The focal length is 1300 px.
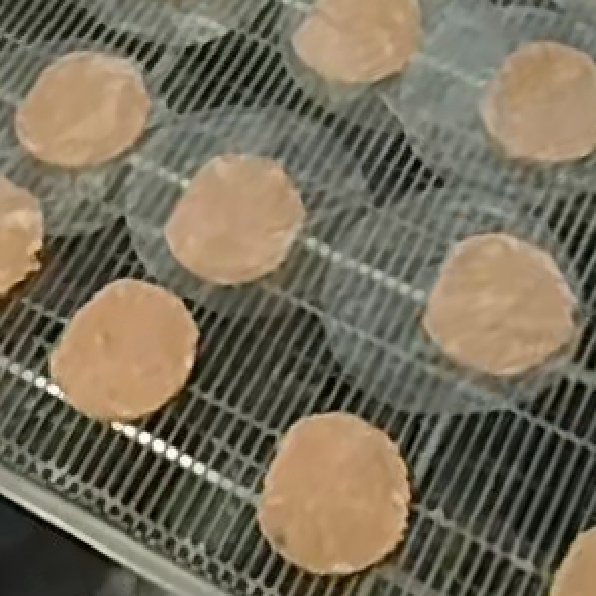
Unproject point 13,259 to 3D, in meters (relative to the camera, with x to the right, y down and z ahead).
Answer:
(-0.141, -0.019, 0.639)

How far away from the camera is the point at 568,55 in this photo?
2.300 feet

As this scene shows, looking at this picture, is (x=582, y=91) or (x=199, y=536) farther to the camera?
(x=582, y=91)

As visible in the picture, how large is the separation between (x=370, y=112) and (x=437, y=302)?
112 mm

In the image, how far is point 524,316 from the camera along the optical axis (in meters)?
0.644

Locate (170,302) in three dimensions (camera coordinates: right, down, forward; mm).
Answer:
(-62, 2, 633)

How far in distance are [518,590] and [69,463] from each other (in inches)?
8.22

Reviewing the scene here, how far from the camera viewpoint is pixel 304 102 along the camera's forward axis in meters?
0.688

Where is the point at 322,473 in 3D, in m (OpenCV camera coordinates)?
(0.010, 0.079, 0.604)

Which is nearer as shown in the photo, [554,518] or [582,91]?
[554,518]

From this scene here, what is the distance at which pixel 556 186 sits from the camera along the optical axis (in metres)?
0.676

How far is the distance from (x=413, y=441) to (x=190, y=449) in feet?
0.338

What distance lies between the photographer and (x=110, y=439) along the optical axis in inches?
24.12

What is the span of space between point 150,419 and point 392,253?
0.148m

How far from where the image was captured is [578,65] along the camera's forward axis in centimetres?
69.9

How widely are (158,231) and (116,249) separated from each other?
23 mm

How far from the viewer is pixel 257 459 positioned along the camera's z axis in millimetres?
611

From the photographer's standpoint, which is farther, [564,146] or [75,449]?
[564,146]

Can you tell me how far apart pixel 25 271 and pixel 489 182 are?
0.240 m

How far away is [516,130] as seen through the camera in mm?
690

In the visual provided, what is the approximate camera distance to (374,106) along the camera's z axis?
691mm
